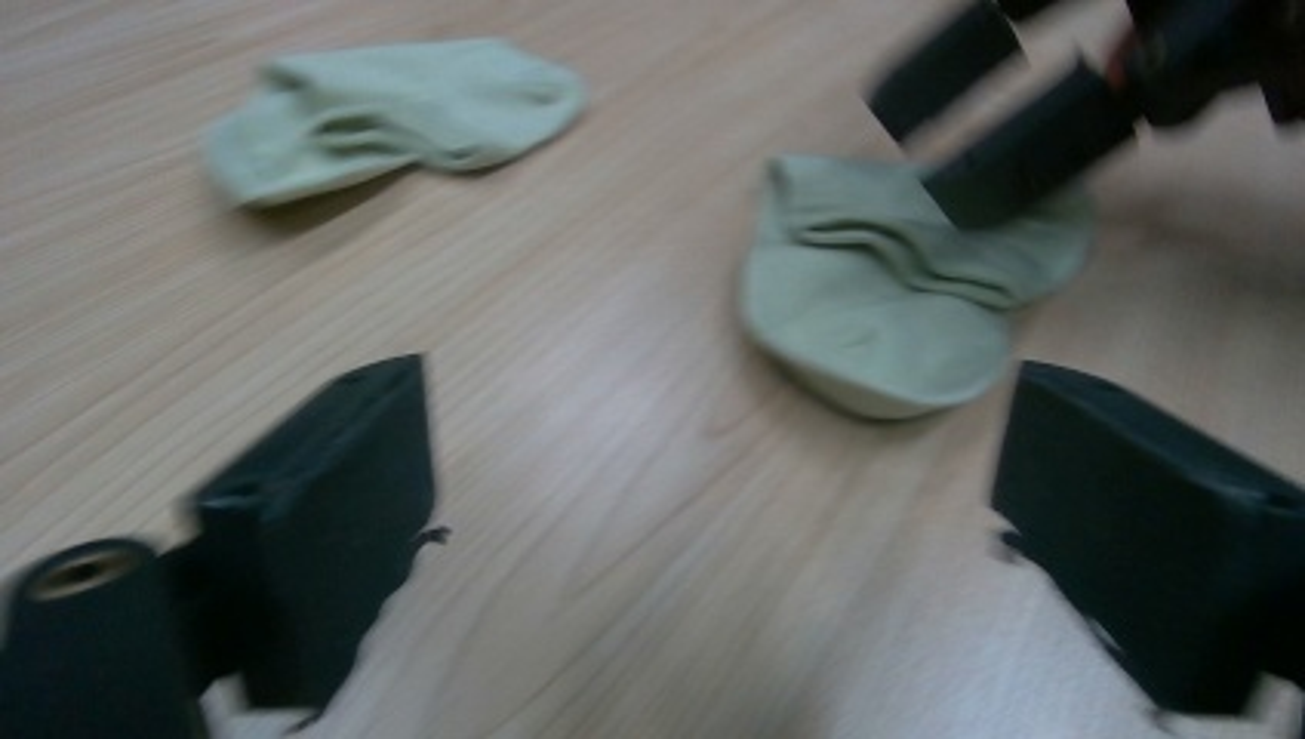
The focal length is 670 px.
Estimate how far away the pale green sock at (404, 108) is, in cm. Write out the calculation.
Actual span ≈ 13.1 cm
Opposite edges: (207, 143), (577, 79)
Span in pixels = sqrt((577 - 207)^2 + (143 - 79)^2) = 375 px
Distance from the camera = focal length * actual span / span in pixels = 670 * 13.1 / 375 = 23.4 cm
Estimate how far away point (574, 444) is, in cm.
16.0
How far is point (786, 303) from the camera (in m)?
0.185
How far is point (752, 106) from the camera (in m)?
0.273
